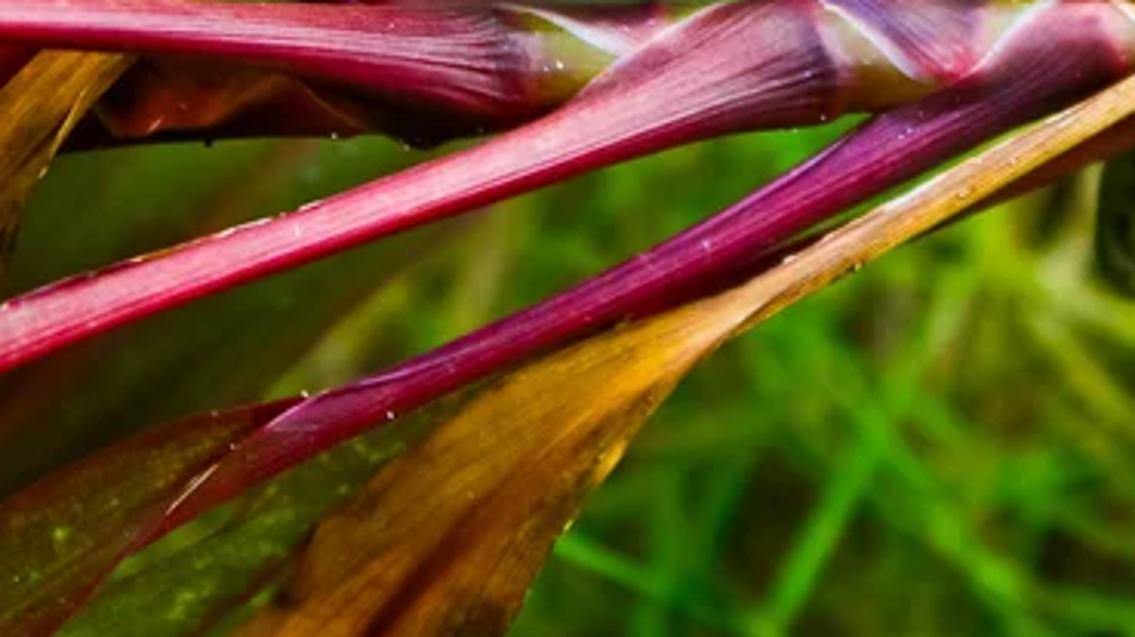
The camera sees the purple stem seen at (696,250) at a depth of 24.1 cm.
